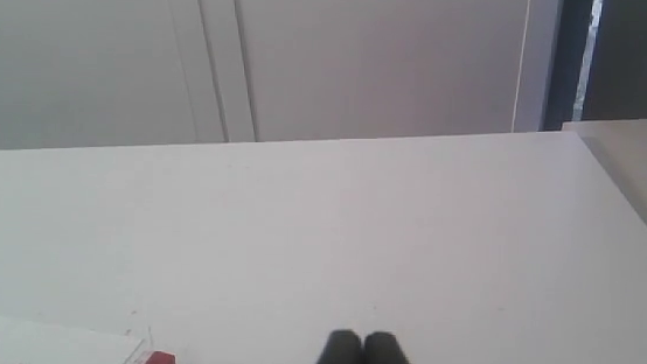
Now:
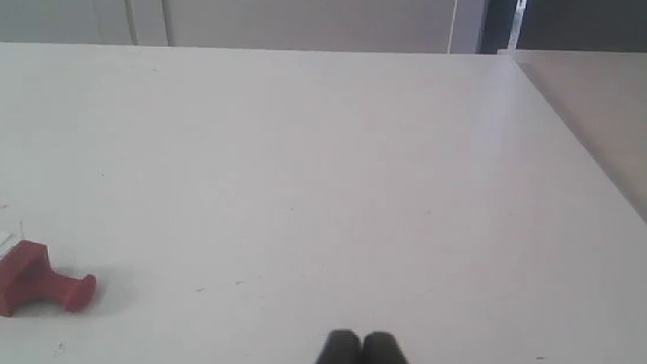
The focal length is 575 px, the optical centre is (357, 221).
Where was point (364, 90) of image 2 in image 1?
[434, 176]
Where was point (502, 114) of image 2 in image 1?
[567, 197]
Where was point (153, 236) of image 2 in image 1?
[257, 338]
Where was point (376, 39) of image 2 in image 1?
[442, 107]
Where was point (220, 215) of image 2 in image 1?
[311, 315]
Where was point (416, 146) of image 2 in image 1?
[484, 235]
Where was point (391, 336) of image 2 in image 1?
on the gripper
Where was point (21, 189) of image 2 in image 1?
[147, 295]
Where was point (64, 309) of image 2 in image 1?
out of view
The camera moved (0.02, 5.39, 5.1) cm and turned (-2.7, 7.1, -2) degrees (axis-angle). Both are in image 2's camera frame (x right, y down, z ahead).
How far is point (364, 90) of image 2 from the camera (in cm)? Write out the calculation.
Same point in image 1: (434, 176)
Lens distortion: small
Without the rotation = (434, 176) rotated by (2.7, -7.1, 2) degrees = (364, 151)
Parallax in y = 151 − 90 = 61 px
Pixels from centre = 151 − 221 = -70 px
Depth = (focal length × move down − pixels from centre × move ahead) / parallax = (575 × 5.39 − (-70) × 5.1) / 61 = (3099.25 − (-357)) / 61 = 3456.25 / 61 = 56.7 cm
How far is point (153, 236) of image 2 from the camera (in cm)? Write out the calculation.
Same point in image 1: (257, 338)
Lens distortion: small
Without the rotation = (257, 338) rotated by (2.7, -7.1, 2) degrees = (179, 308)
Parallax in y = 308 − 236 = 72 px
Pixels from centre = 308 − 221 = 87 px
Depth = (focal length × move down − pixels from centre × move ahead) / parallax = (575 × 5.39 − 87 × 5.1) / 72 = (3099.25 − 443.7) / 72 = 2655.55 / 72 = 36.9 cm
